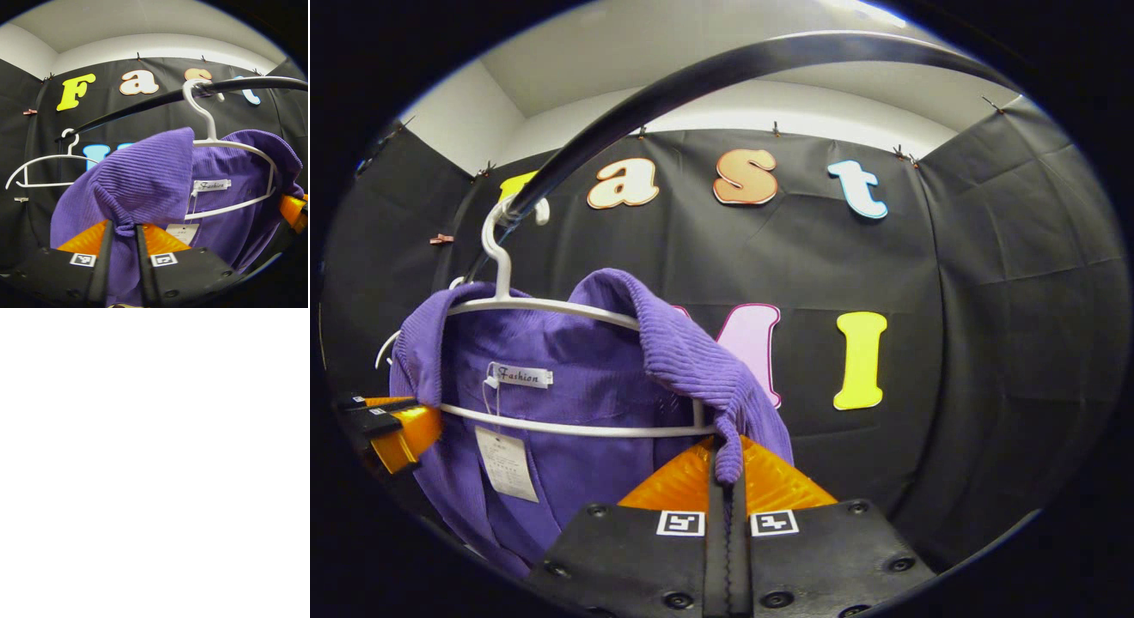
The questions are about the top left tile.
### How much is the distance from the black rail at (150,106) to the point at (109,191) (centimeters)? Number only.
15.3

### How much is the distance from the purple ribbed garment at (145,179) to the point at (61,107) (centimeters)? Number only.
93.8

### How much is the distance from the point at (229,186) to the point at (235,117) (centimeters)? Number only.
74.4

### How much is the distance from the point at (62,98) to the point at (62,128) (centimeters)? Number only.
27.0

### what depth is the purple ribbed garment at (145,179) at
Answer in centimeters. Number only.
11.4

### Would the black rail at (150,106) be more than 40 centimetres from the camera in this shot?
No

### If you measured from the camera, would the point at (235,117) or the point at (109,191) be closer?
point at (109,191)

